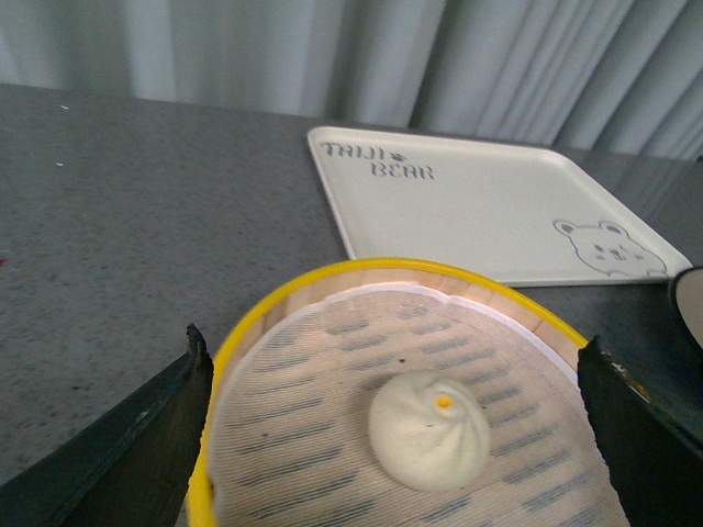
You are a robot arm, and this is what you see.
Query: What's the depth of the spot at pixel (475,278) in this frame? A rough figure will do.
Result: About 27 centimetres.
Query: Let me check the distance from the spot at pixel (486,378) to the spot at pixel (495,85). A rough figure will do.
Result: About 48 centimetres.
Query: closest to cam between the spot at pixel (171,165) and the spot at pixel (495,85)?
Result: The spot at pixel (171,165).
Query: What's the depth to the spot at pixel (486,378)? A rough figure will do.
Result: About 26 centimetres.
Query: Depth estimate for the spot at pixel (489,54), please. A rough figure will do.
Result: About 56 centimetres.
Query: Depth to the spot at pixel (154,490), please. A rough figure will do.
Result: About 8 centimetres.
